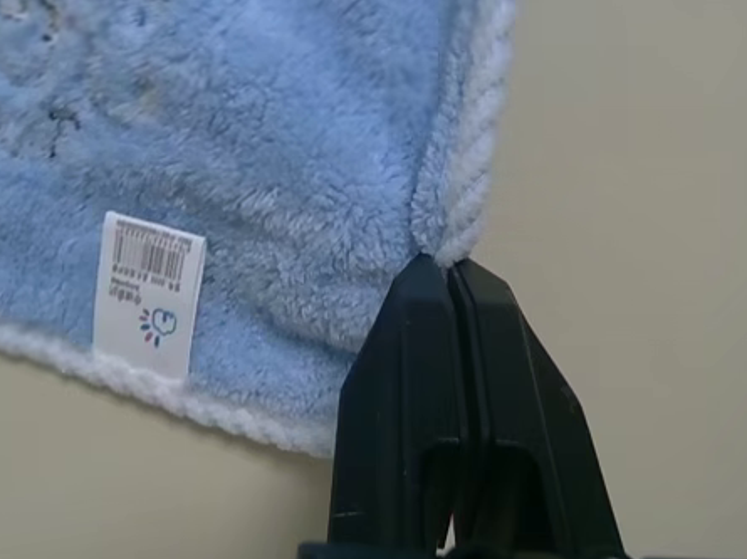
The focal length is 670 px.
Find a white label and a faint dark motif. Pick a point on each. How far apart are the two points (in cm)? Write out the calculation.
White label: at (150, 297), depth ≈ 13.1 cm
Faint dark motif: at (15, 104), depth ≈ 13.2 cm
Difference across the image ≈ 4.7 cm
Depth difference = 13.2 - 13.1 = 0.1 cm
Distance = sqrt(difference across the image^2 + depth difference^2) = sqrt(4.7^2 + 0.1^2) = 4.7 cm
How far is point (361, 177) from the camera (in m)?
0.121
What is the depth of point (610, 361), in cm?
15.2
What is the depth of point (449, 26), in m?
0.127
